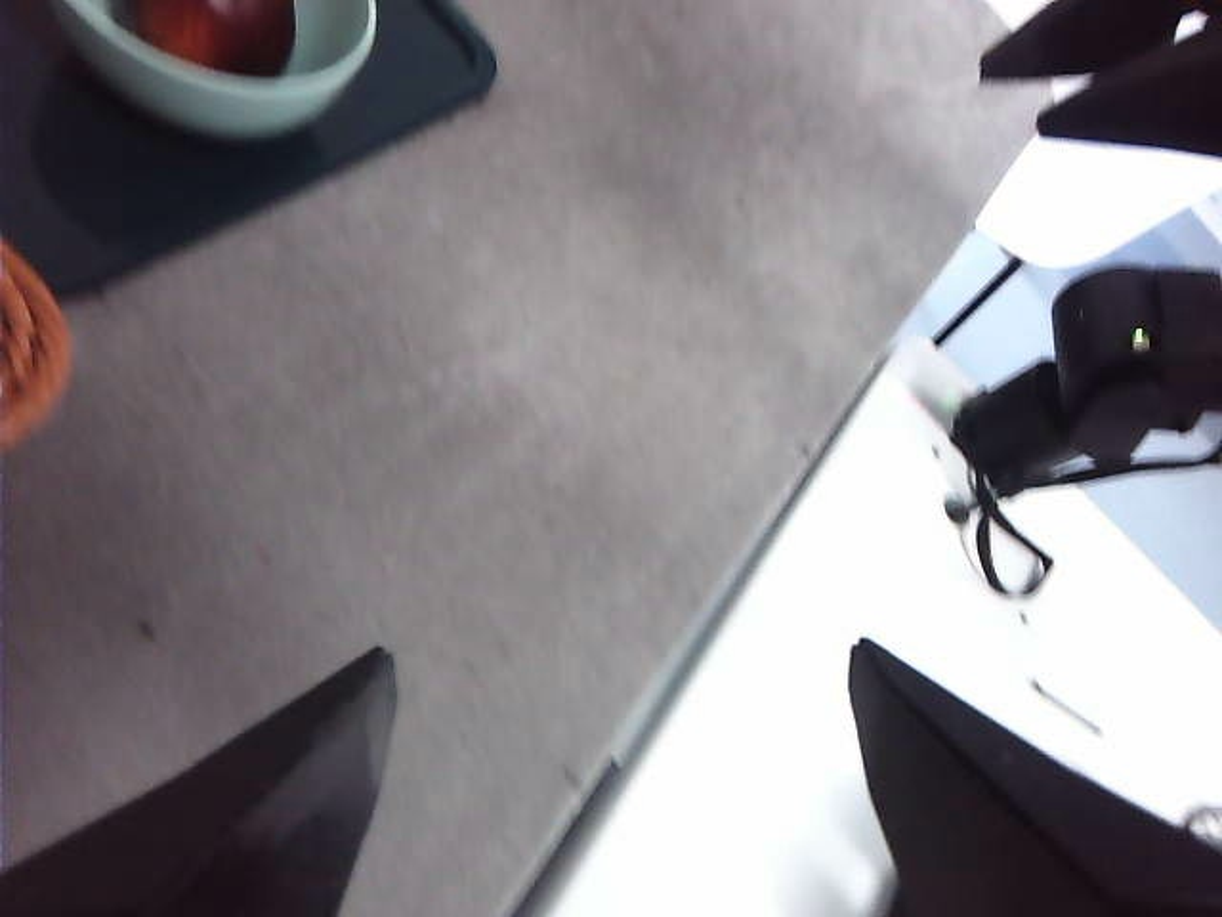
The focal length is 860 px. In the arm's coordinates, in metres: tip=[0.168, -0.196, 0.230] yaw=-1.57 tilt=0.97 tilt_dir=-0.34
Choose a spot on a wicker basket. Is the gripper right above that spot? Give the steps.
Wicker basket: at (35, 344)
Where the gripper would land: (353, 848)
Gap right in the picture ≈ -0.118 m
Gap up in the picture ≈ 0.115 m
Picture right, in the arm's axes = (cos(yaw), sin(yaw)) = (cos(-1.57), sin(-1.57)) = (0.001, -1.000)
Picture up, in the arm's axes = (-sin(yaw), cos(yaw)) = (1.000, 0.001)
Move = gap right × picture right + gap up × picture up = -0.118 × (0.001, -1.000) + 0.115 × (1.000, 0.001) = (0.115, 0.118) m
Target = tip + move = (0.168, -0.196) + (0.115, 0.118) = (0.283, -0.078) m
Distance to move = √(0.115² + 0.118²) = 0.165 m
Lined up (within 0.02 m)? 0.165 ≥ 0.02, so no
